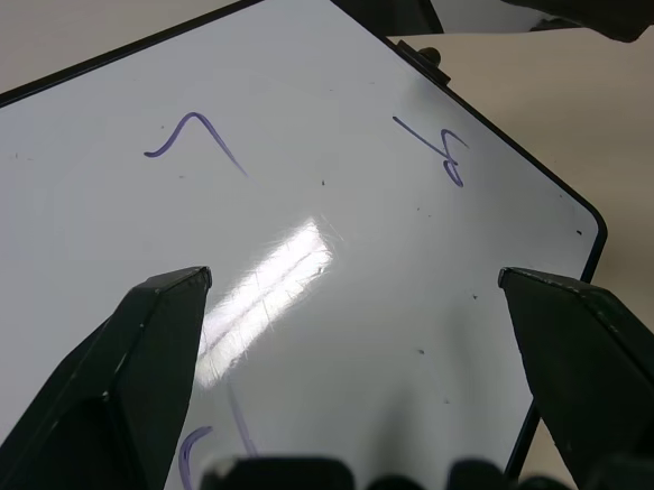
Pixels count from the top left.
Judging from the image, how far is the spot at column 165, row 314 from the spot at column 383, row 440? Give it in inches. 3.3 inches
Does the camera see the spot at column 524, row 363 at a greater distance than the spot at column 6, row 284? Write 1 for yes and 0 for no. 0
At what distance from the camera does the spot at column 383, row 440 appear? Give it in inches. 5.2 inches
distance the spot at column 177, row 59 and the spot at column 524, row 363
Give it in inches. 6.8 inches
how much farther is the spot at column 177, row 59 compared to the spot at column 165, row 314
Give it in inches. 4.3 inches
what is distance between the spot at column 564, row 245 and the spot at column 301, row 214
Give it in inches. 5.2 inches
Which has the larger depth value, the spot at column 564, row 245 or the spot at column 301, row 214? The spot at column 564, row 245
